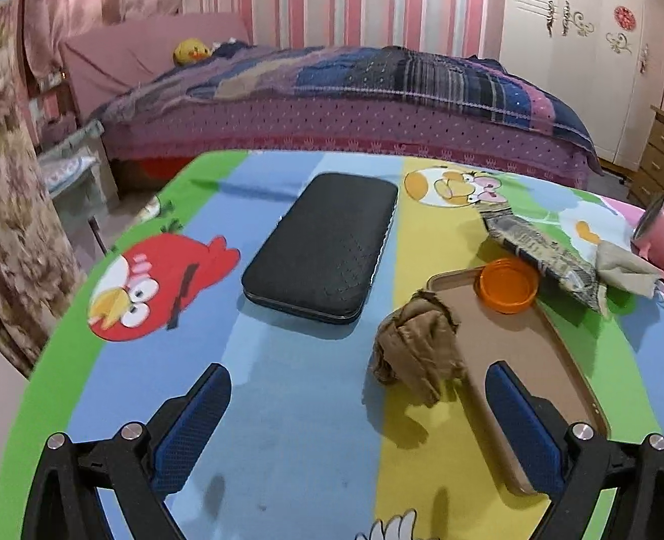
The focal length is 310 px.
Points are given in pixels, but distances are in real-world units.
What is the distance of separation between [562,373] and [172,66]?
7.754ft

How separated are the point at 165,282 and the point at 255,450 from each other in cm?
14.6

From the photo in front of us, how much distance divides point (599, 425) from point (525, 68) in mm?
2399

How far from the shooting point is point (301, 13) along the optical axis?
2.136 metres

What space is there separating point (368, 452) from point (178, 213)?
27.1cm

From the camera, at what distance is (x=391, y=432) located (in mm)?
136

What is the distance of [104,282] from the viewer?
218 mm

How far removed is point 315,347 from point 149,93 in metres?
1.445

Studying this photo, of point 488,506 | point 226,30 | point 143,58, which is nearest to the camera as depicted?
point 488,506

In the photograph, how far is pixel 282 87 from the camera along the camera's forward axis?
90.3 centimetres

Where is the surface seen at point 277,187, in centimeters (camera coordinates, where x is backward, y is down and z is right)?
(-29.8, -8.1, -5.4)

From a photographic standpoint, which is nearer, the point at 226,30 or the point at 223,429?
the point at 223,429

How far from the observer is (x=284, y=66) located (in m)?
1.002

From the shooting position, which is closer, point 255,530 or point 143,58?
point 255,530

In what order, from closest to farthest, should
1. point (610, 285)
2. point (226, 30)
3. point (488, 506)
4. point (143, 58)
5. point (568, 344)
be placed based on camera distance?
point (488, 506)
point (568, 344)
point (610, 285)
point (143, 58)
point (226, 30)

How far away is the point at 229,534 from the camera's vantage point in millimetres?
98

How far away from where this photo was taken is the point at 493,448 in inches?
4.74

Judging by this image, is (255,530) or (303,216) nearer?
(255,530)

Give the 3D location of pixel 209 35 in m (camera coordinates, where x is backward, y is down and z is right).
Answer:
(-1.847, -1.871, -1.019)

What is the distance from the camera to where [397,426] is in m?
0.137

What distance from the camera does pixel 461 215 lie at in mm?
261

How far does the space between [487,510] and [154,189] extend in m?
1.618

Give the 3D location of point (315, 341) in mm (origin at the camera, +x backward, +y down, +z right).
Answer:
(-176, 41, -10)
